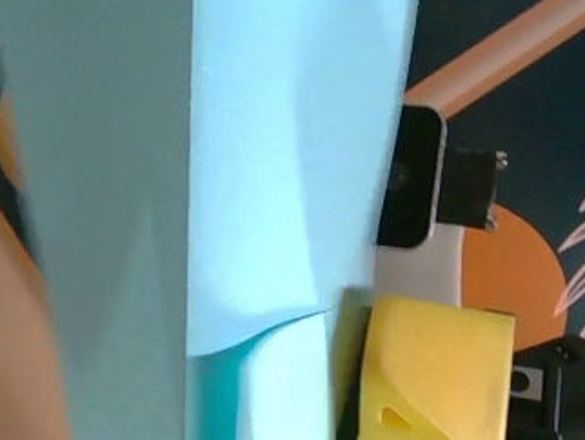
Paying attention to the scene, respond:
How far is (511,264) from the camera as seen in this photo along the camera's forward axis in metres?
0.644

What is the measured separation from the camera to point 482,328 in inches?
5.17

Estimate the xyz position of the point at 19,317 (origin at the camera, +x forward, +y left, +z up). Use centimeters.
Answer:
(69.3, 27.5, -9.7)

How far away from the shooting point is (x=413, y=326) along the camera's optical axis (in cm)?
12.2

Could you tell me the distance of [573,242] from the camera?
2.123ft

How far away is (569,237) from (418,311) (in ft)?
1.858

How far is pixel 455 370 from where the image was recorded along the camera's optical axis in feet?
0.409

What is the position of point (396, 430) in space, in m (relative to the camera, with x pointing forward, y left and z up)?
(0.124, -0.018, -0.036)

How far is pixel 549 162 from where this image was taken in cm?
65.0

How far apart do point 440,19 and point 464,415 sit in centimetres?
57.7

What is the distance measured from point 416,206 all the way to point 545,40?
50.6cm

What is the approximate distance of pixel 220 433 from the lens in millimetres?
81

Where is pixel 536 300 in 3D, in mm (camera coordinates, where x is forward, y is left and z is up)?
(643, -210, -71)

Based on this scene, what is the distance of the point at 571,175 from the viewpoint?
25.60 inches

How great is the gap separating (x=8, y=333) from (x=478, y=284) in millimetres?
452

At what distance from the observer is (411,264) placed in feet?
0.681
